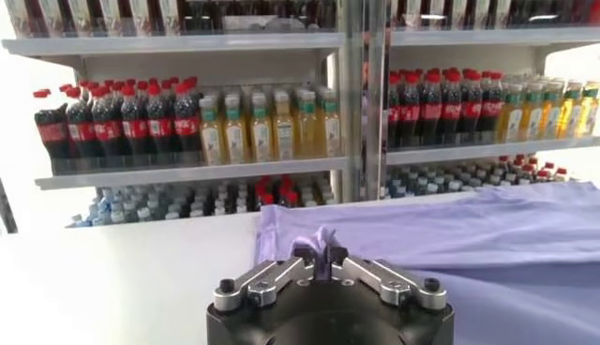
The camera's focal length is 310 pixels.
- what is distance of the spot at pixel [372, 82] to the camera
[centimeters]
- ~80.5 centimeters
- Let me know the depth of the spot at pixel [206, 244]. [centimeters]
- ~34.3 centimeters
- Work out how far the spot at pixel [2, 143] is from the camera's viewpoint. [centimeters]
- ~80.9 centimeters
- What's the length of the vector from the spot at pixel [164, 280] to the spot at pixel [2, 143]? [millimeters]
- ~862 millimeters
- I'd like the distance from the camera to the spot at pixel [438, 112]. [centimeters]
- ~97.7 centimeters
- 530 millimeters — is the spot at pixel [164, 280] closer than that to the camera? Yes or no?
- yes
